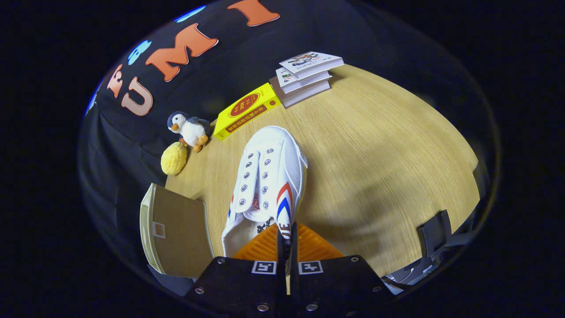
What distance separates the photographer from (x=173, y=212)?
0.236m

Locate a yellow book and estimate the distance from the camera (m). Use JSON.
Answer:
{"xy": [247, 110], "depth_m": 0.430}

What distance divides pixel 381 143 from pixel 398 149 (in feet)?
0.118

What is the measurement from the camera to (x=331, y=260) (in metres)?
0.065

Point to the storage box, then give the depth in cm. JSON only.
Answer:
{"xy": [174, 229], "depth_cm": 21.0}

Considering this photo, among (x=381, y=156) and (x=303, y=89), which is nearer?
(x=381, y=156)

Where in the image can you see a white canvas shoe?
(267,176)

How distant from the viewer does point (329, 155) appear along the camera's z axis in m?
0.258

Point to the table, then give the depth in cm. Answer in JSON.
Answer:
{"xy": [388, 154], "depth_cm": 20.1}

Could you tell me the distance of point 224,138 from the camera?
1.591 feet

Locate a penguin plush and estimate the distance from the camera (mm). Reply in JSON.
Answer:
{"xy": [190, 129], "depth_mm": 494}

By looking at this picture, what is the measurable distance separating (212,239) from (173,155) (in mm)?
480

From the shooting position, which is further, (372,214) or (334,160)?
(334,160)

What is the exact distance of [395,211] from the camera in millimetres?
155

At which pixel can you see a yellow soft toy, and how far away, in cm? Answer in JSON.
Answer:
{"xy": [173, 159], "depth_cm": 51.5}

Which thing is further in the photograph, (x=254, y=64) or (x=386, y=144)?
(x=254, y=64)

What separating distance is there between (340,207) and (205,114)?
0.859 meters

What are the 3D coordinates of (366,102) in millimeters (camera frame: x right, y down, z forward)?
(186, -167, 272)

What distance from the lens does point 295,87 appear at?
354 mm

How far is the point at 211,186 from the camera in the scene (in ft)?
1.269

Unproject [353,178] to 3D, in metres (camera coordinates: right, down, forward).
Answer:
(0.107, 0.025, 0.215)

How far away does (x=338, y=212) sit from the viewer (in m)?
0.200

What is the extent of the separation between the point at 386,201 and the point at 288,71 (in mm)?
518
